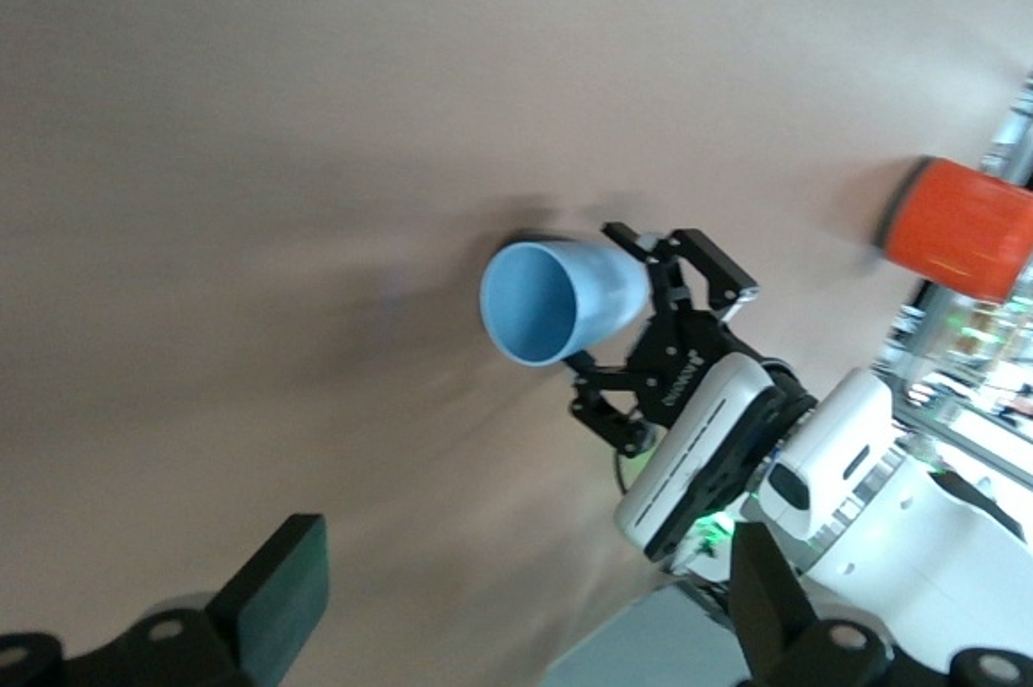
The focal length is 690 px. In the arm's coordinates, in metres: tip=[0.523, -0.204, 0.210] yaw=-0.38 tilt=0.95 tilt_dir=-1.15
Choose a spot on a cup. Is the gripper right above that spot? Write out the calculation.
Cup: pixel (557, 296)
Spot straight below the gripper: (169, 217)
Gap right in the image ≈ 0.203 m
Gap up in the image ≈ -0.153 m
Image right, in the arm's axes = (cos(yaw), sin(yaw)) = (cos(-0.38), sin(-0.38)) = (0.929, -0.371)
Image up, in the arm's axes = (-sin(yaw), cos(yaw)) = (0.371, 0.929)
Move = gap right × image right + gap up × image up = 0.203 × (0.929, -0.371) + (-0.153) × (0.371, 0.929) = (0.132, -0.217) m
New position = tip + move = (0.523, -0.204) + (0.132, -0.217) = (0.655, -0.421) m
Distance to move = √(0.132² + (-0.217)²) = 0.254 m
Lined up (within 0.02 m)? 0.254 ≥ 0.02, so no
